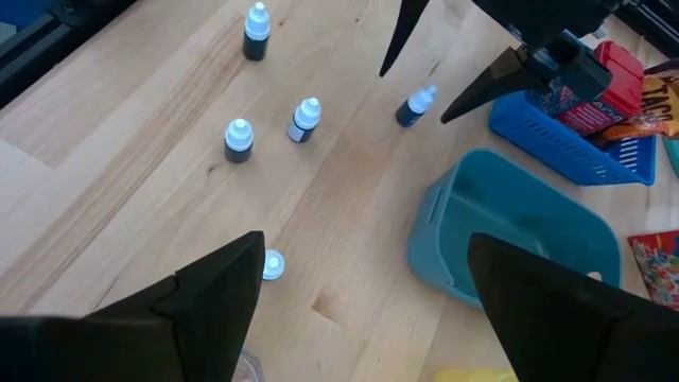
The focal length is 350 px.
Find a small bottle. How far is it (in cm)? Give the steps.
Position in the image: (418, 102)
Edges: (399, 122), (434, 87)
Apparent size = √((434 - 399)² + (122 - 87)²) = 49 px
True size ≈ 4.3 cm
Depth = focal length · true size / apparent size = 350 · 4.3 / 49 = 30.7 cm
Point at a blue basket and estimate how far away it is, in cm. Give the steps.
Position in the image: (559, 155)
Edges: (490, 118), (654, 173)
Apparent size = √((654 - 490)² + (173 - 118)²) = 173 px
True size ≈ 14.9 cm
Depth = focal length · true size / apparent size = 350 · 14.9 / 173 = 30.1 cm
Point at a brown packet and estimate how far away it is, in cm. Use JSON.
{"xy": [656, 121], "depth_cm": 30.8}
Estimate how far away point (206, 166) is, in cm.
24.5
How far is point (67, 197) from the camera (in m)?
0.213
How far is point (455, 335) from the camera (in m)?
0.267
